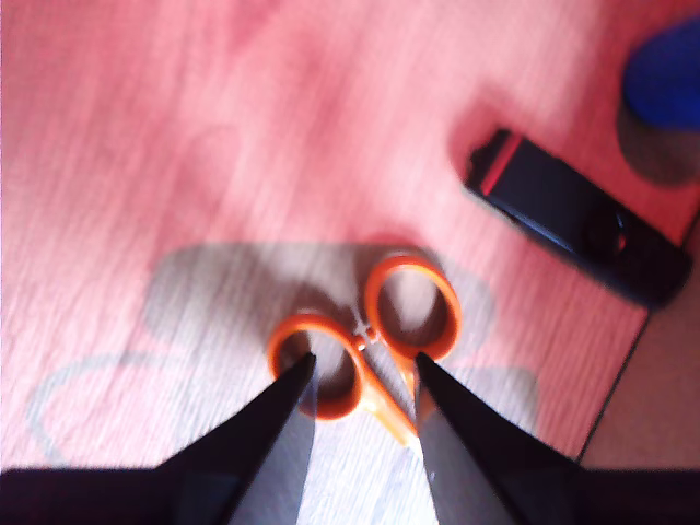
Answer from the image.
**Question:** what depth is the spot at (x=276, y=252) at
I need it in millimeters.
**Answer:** Somewhere near 131 millimeters.

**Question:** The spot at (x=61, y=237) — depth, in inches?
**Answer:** The spot at (x=61, y=237) sits about 4.8 inches away.

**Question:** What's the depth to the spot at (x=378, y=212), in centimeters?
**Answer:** Around 13.3 centimeters.

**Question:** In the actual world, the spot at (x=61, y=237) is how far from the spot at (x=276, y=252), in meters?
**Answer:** About 0.052 meters.

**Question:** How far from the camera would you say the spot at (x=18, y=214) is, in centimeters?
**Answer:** 12.0 centimeters from the camera.

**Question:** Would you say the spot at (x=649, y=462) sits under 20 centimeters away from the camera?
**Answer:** Yes.

